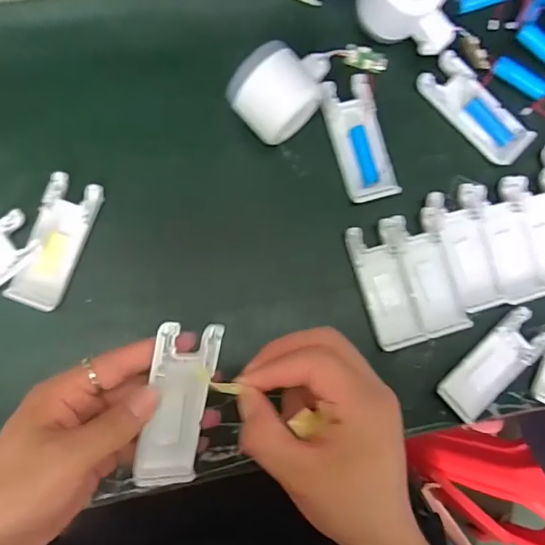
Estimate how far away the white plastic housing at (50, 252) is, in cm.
38.7
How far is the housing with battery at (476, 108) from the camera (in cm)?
42.8
